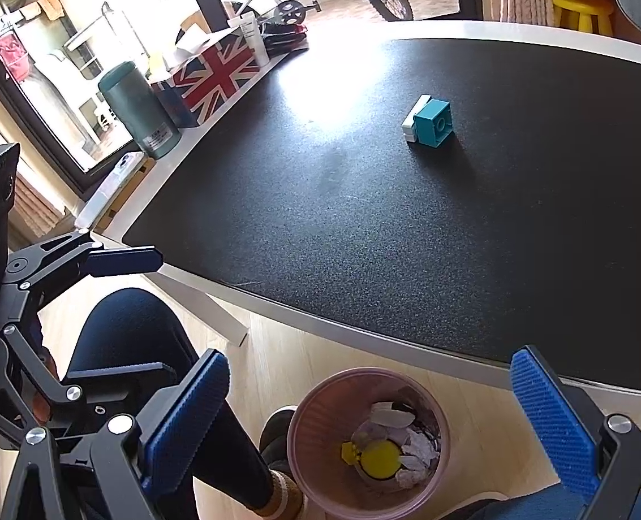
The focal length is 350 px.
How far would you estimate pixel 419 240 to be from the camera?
0.237 m

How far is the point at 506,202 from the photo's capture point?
228mm

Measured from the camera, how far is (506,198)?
230mm

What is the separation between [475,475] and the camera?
0.471 metres

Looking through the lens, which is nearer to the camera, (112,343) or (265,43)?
(112,343)

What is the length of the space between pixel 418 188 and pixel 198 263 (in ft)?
0.666

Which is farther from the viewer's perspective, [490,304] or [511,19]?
[511,19]

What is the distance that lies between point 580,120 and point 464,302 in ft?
0.759

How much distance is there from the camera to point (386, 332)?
208 mm

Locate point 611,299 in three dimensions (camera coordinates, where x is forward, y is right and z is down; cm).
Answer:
(15.9, 17.9, 2.6)

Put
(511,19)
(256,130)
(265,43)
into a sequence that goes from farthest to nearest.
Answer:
(511,19) → (265,43) → (256,130)

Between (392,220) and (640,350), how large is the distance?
0.650ft

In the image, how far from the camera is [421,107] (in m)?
0.293

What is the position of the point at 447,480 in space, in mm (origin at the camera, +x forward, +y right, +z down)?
(485, 205, 386)

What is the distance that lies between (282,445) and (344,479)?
0.125 meters

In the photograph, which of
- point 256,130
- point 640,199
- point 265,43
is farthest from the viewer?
point 265,43

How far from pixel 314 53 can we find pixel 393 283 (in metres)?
0.468

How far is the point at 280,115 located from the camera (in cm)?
41.2

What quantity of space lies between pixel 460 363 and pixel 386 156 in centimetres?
19.2

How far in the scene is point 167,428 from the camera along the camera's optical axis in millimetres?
74

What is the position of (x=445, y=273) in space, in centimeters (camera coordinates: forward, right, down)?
(21.6, 8.1, 0.9)

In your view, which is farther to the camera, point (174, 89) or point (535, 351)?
point (174, 89)

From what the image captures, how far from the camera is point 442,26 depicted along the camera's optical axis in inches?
17.68
